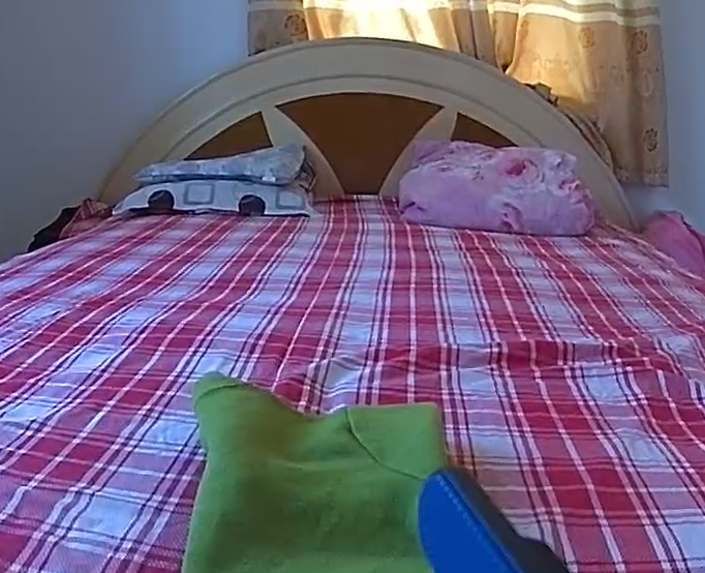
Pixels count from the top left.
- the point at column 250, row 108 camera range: 210.8 centimetres
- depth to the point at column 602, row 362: 79.3 centimetres
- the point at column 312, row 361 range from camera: 78.9 centimetres
